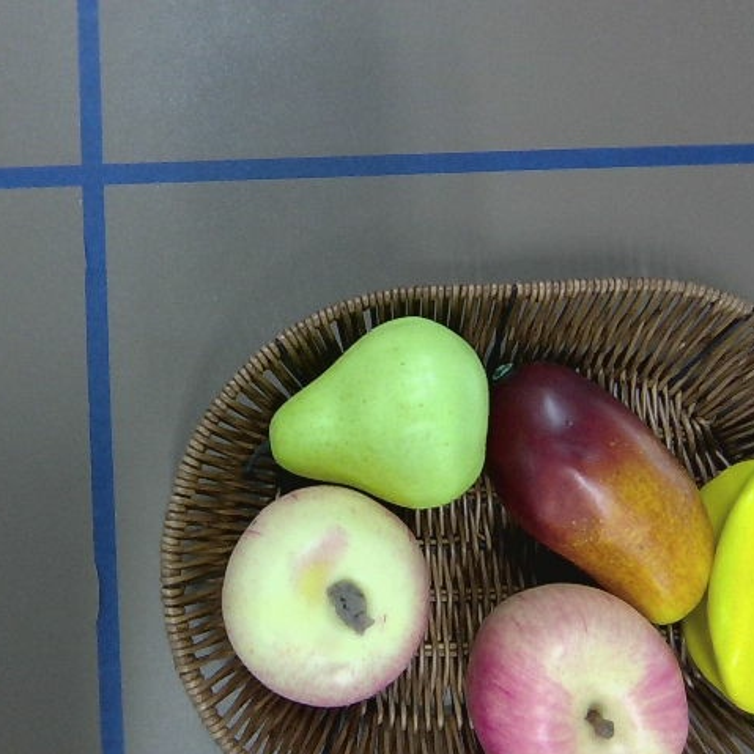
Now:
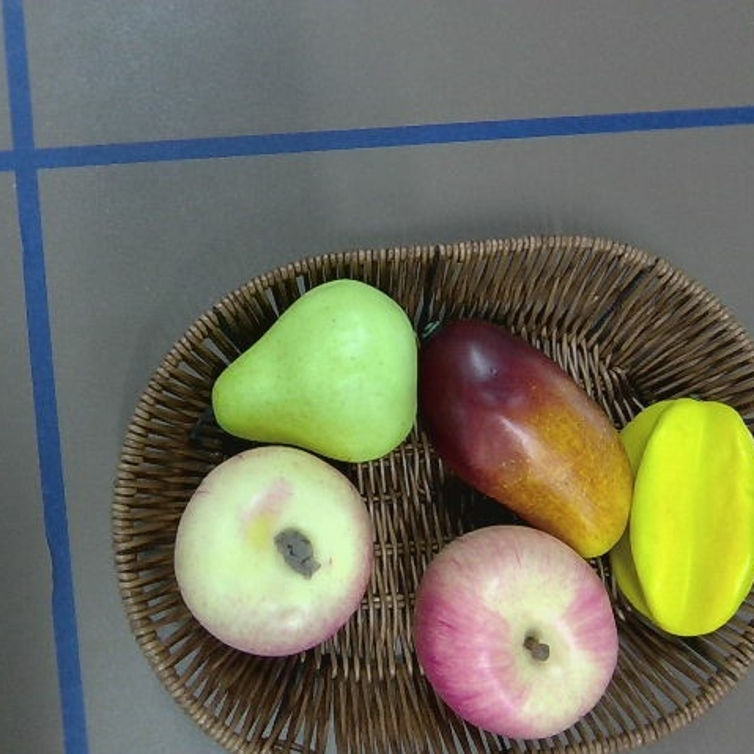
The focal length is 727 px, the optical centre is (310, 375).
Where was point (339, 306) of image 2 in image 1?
[408, 348]
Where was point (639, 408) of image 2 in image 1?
[724, 464]
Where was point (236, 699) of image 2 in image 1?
[278, 742]
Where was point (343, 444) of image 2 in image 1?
[405, 491]
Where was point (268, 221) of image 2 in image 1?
[336, 246]
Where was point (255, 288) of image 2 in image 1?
[320, 321]
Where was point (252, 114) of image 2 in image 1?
[326, 134]
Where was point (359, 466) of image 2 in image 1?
[418, 510]
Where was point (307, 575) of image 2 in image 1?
[359, 630]
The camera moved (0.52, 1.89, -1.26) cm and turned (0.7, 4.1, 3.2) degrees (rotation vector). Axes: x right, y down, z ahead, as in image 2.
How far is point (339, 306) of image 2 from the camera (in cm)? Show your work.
Same point in image 1: (408, 348)
Lens distortion: small
With the camera's turn undone = (408, 348) rotated by (-0.7, -4.1, -3.2) degrees = (354, 353)
Disparity in y = 353 - 306 = 47 px
Pixels from centre = 353 - 375 = -22 px
Depth = (focal length * move down - pixels from centre * move ahead) / disparity = (727 * 1.89 - (-22) * (-1.26)) / 47 = (1374.03 - 27.72) / 47 = 1346.31 / 47 = 28.6 cm
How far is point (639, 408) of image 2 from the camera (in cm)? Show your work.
Same point in image 1: (724, 464)
Lens distortion: small
With the camera's turn undone = (724, 464) rotated by (-0.7, -4.1, -3.2) degrees = (663, 449)
Disparity in y = 449 - 408 = 41 px
Pixels from centre = 449 - 375 = 74 px
Depth = (focal length * move down - pixels from centre * move ahead) / disparity = (727 * 1.89 - 74 * (-1.26)) / 41 = (1374.03 - (-93.24)) / 41 = 1467.27 / 41 = 35.8 cm
